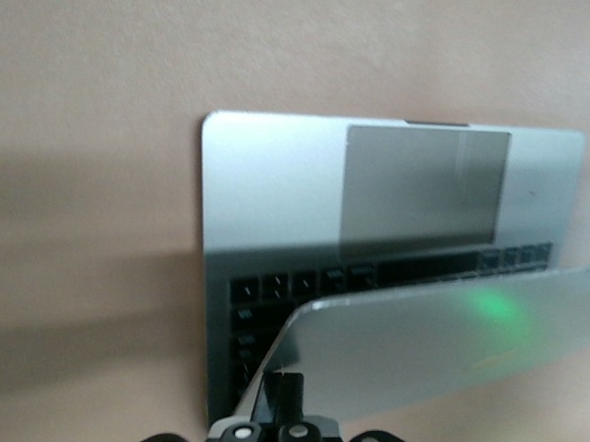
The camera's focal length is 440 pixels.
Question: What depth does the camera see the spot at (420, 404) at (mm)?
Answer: I'd say 343 millimeters.

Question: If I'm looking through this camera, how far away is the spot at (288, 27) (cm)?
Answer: About 23.3 centimeters.

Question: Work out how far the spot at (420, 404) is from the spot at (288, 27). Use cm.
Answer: ~29.4 centimeters

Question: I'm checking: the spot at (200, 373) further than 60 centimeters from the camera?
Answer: no

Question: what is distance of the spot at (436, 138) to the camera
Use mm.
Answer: The spot at (436, 138) sits about 281 millimeters away.

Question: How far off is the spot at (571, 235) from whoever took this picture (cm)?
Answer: I'd estimate 36.6 centimeters.

